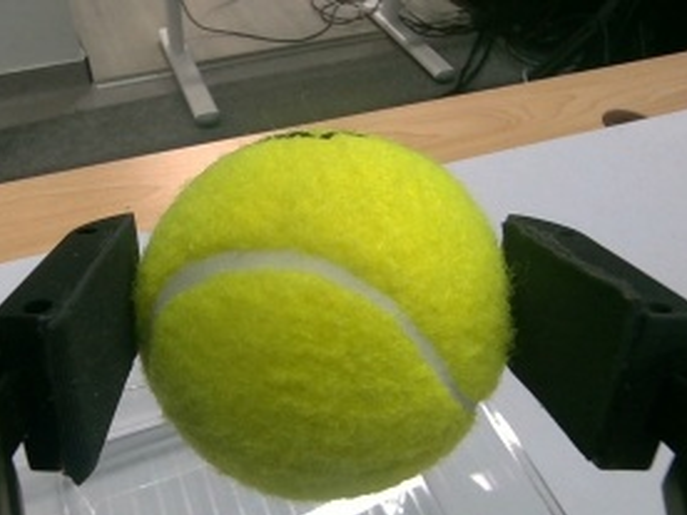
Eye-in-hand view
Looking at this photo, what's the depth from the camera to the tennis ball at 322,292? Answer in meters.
about 0.066 meters
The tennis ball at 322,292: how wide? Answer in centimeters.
about 5.5 centimeters
